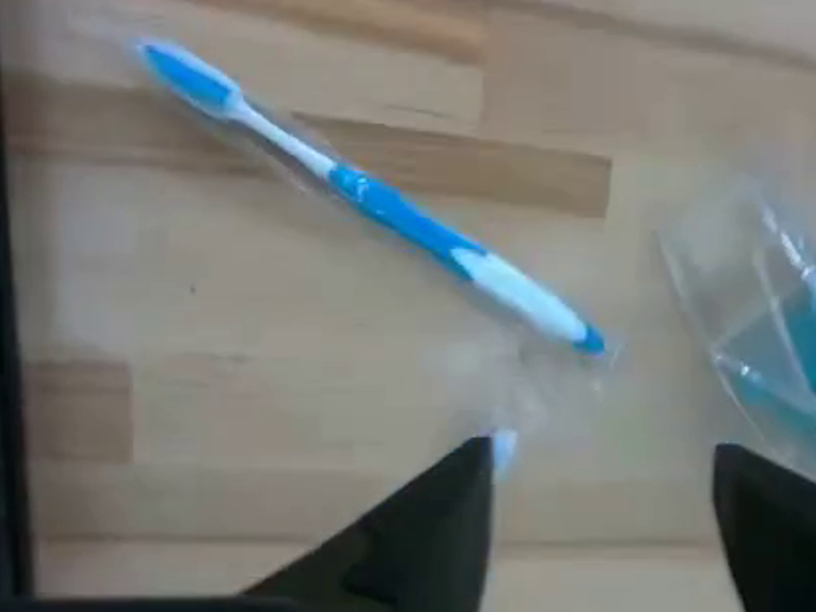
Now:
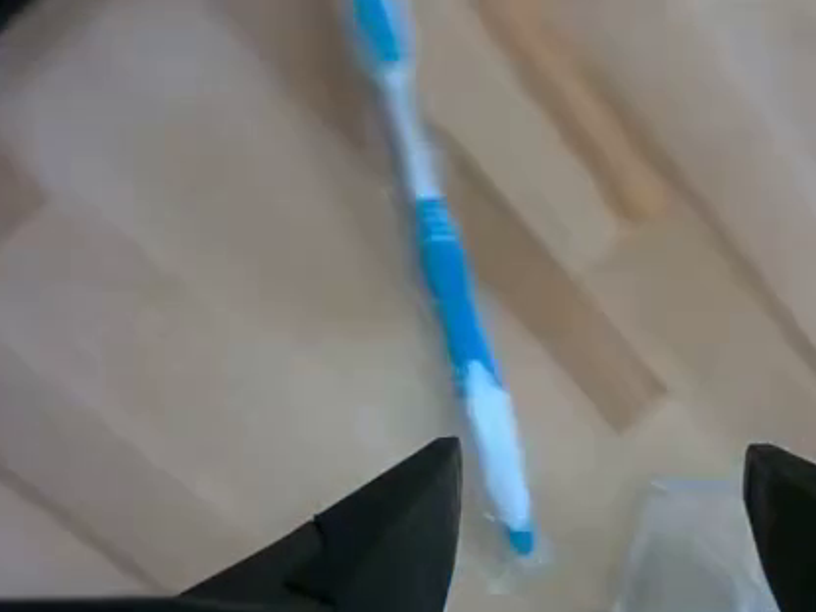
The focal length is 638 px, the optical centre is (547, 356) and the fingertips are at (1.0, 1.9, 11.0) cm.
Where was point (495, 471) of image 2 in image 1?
[530, 309]
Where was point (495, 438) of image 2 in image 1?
[511, 288]
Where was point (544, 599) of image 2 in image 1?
[642, 376]
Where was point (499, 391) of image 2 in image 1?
[489, 256]
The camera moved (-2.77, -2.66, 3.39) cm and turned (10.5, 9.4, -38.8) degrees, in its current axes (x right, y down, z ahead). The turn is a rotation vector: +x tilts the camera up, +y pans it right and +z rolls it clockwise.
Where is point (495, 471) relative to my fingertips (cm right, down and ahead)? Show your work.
Same point in image 1: (530, 309)
Lens distortion: small
Without the rotation = (530, 309) rotated by (-10.5, -9.4, 38.8) degrees = (427, 383)
Parallax in y = 383 − 471 = -88 px
Pixels from centre = 383 − 356 = 27 px
Depth = (focal length × move down − pixels from centre × move ahead) / parallax = (638 × (-2.66) − 27 × 3.39) / (-88) = (-1697.08 − 91.53) / (-88) = -1788.61 / (-88) = 20.3 cm
Right of the camera = (x − centre x) × depth / focal length = (495 − 547) × 20.3 / 638 = -1.7 cm
Down from the camera = (y − centre y) × depth / focal length = (471 − 356) × 20.3 / 638 = 3.7 cm
From the fingertips = (right, down, depth) − fingertips = (-1.7, 3.7, 20.3) − (1.0, 1.9, 11.0) = (-2.7, 1.8, 9.3) cm
Between the fingers? no
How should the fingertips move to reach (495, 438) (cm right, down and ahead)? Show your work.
Same point in image 1: (511, 288)
Lens distortion: small
Without the rotation = (511, 288) rotated by (-10.5, -9.4, 38.8) degrees = (426, 354)
Parallax in y = 354 − 438 = -84 px
Pixels from centre = 354 − 356 = -2 px
Depth = (focal length × move down − pixels from centre × move ahead) / parallax = (638 × (-2.66) − (-2) × 3.39) / (-84) = (-1697.08 − (-6.78)) / (-84) = -1690.3 / (-84) = 20.1 cm
Right of the camera = (x − centre x) × depth / focal length = (495 − 547) × 20.1 / 638 = -1.6 cm
Down from the camera = (y − centre y) × depth / focal length = (438 − 356) × 20.1 / 638 = 2.6 cm
From the fingertips = (right, down, depth) − fingertips = (-1.6, 2.6, 20.1) − (1.0, 1.9, 11.0) = (-2.6, 0.7, 9.1) cm
Between the fingers? no
